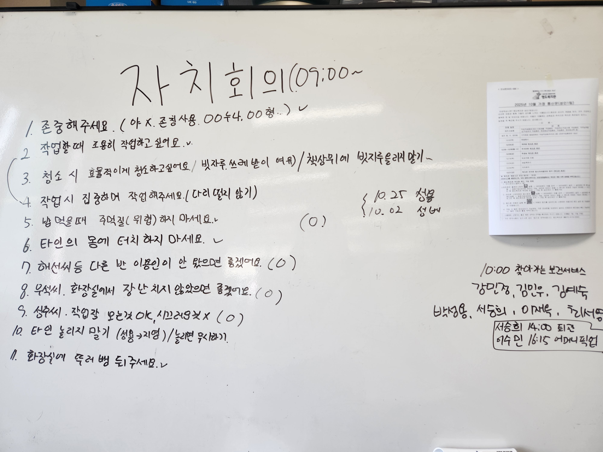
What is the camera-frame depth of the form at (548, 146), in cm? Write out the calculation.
Edge pixels: (541, 81), (541, 233)
Physical span across the line of sight ≈ 29.4 cm
Span in the image = 233 − 81 = 152 px
Focal length ≈ 400 px
Distance from the camera = focal length × physical span / span in the image = 400 × 29.4 / 152 = 77.4 cm
